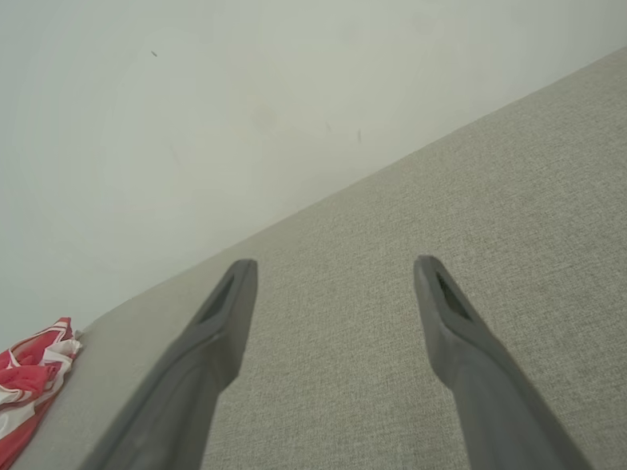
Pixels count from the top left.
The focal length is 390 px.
What's farther from the viewpoint: point [13, 227] or point [194, 99]? Return JSON.
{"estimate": "point [13, 227]"}
For point [601, 393] and point [158, 42], whose distance to the camera is larger? Return JSON.
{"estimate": "point [158, 42]"}
Quick one: depth of point [272, 268] (centimetres)? Return JSON.
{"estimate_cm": 39.0}
Estimate depth: point [291, 171]. [centimetres] Return JSON.
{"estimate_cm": 66.8}
Distance of point [187, 33] from the lens (centimetres)? Return JSON.
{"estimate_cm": 58.4}
